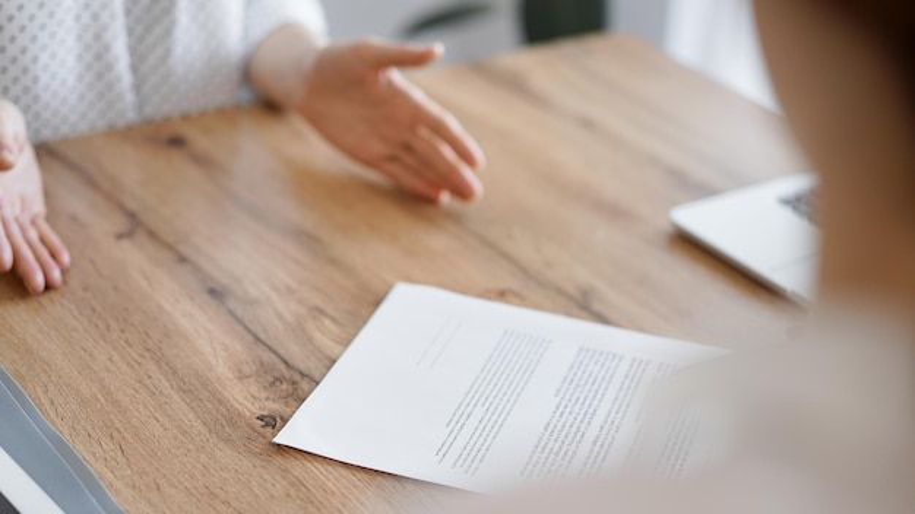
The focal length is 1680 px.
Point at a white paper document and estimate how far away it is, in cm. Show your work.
Position in the image: (488, 393)
Endpoints: (304, 402), (721, 354)
Span in pixels = √((721 - 304)² + (402 - 354)²) = 420 px
Actual span ≈ 27.7 cm
Distance from the camera = focal length × actual span / span in pixels = 1680 × 27.7 / 420 = 110.8 cm
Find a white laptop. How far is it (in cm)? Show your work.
Position in the image: (762, 231)
Endpoints: (678, 206), (817, 253)
Span in pixels = √((817 - 678)² + (253 - 206)²) = 147 px
Actual span ≈ 11.4 cm
Distance from the camera = focal length × actual span / span in pixels = 1680 × 11.4 / 147 = 130.3 cm
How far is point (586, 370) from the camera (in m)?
1.137
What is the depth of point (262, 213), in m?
1.300
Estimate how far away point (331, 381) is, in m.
1.119
